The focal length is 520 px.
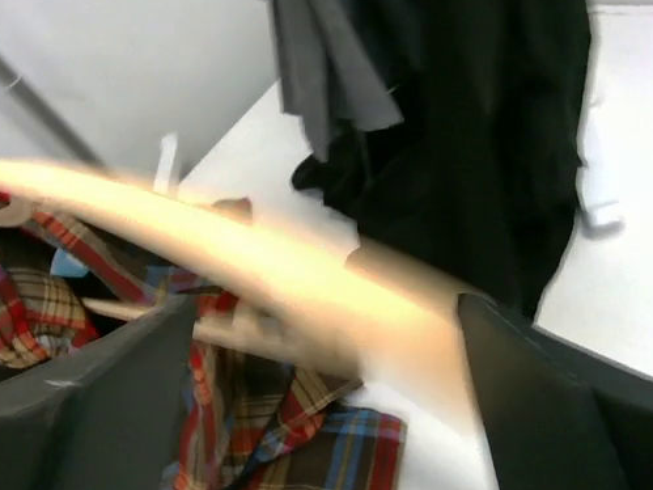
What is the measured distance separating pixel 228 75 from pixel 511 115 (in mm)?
646

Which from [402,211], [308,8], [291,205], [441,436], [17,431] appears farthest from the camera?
[291,205]

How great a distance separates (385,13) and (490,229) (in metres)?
0.159

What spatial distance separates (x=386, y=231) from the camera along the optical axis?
1.549 feet

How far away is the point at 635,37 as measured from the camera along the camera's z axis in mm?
564

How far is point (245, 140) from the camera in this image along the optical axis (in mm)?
746

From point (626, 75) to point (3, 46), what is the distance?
75.3 centimetres

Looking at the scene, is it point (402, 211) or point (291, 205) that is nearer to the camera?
point (402, 211)

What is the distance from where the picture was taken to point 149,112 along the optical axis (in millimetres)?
809

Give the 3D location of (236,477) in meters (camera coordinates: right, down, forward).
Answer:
(-0.068, 0.171, 0.383)

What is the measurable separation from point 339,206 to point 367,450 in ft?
0.817

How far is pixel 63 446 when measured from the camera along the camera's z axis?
7.4 centimetres

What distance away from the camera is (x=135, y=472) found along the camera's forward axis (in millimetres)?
101

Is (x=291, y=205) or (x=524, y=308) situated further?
(x=291, y=205)

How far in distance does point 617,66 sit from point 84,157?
0.603 meters

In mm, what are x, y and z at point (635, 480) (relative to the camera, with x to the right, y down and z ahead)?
(37, 28, 62)

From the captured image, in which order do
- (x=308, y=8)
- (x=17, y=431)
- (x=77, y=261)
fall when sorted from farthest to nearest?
1. (x=308, y=8)
2. (x=77, y=261)
3. (x=17, y=431)

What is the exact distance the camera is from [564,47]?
29.9 cm

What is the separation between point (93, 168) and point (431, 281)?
0.417 meters

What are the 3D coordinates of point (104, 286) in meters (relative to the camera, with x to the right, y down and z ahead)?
(-0.121, 0.022, 0.277)

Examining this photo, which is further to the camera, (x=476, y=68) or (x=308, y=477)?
(x=308, y=477)

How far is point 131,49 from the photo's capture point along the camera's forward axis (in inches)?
29.99

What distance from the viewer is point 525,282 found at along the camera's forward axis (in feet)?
1.346
